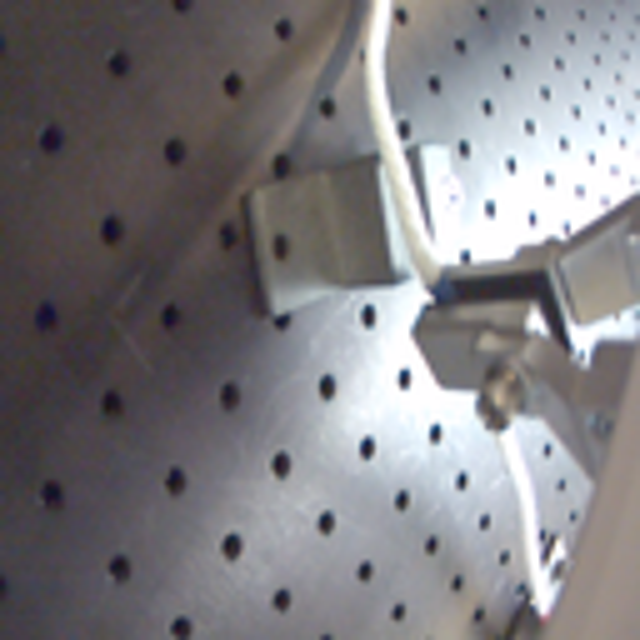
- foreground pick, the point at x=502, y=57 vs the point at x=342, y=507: point at x=342, y=507
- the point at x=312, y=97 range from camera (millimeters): 162
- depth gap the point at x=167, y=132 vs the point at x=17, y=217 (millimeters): 22
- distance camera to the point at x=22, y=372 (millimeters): 114
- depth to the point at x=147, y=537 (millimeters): 134
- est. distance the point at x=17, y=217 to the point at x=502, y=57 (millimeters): 202
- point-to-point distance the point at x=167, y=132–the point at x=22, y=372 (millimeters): 61
